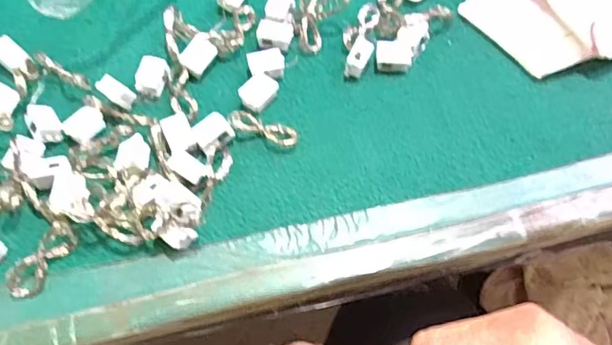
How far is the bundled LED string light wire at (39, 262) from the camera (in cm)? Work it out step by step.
Edges: (72, 225), (12, 296)
Physical size: about 6.3 cm
Size in pixels = sqrt((72 - 12)^2 + (296 - 225)^2) = 93 px
Focal length: about 530 px
Distance from the camera = focal length * physical size / size in pixels = 530 * 6.3 / 93 = 35.9 cm
